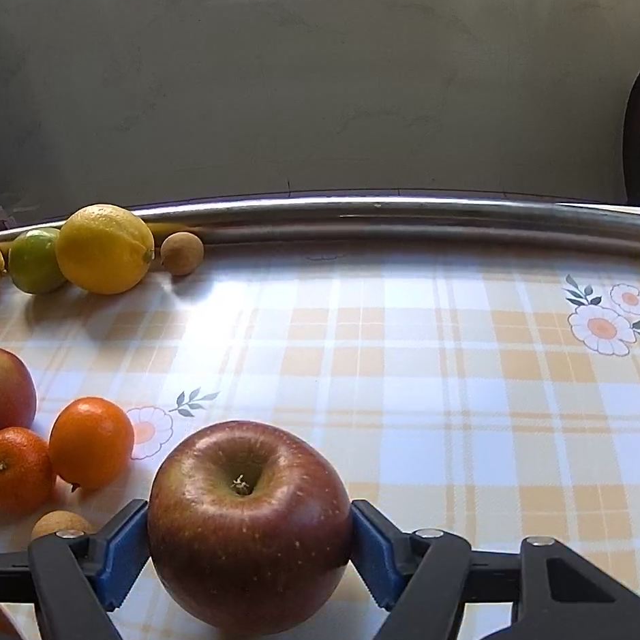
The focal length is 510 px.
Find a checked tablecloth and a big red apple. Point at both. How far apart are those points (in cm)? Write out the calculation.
Checked tablecloth: pixel (455, 412), depth ≈ 20.6 cm
Big red apple: pixel (247, 508), depth ≈ 11.6 cm
Gap across the image ≈ 9.1 cm
Depth gap = 20.6 − 11.6 = 9.0 cm
Distance = √(gap across the image² + depth gap²) = √(9.1² + 9.0²) = 12.8 cm
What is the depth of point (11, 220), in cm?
142.3
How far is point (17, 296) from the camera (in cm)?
34.0
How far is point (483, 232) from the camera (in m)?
0.27
